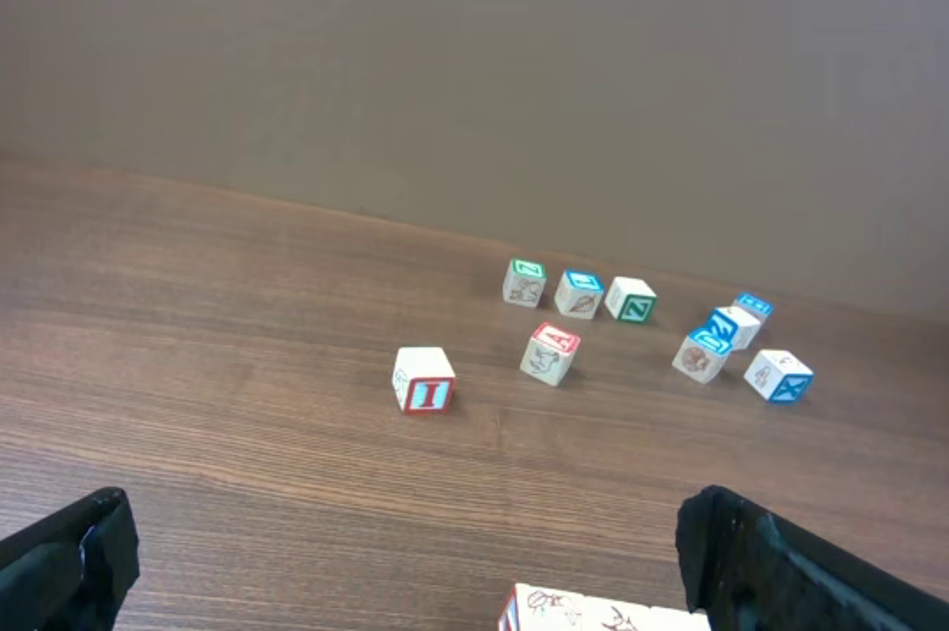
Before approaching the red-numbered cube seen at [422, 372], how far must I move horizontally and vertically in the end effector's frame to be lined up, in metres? Right: 0.002 m; down: 0.114 m
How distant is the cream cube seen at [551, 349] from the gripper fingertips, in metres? About 0.326 m
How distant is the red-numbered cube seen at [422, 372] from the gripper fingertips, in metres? About 0.256 m
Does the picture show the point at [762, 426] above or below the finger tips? Above
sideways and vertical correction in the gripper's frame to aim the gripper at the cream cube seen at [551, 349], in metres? Right: 0.094 m; down: 0.129 m
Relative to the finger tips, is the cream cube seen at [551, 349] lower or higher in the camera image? Higher
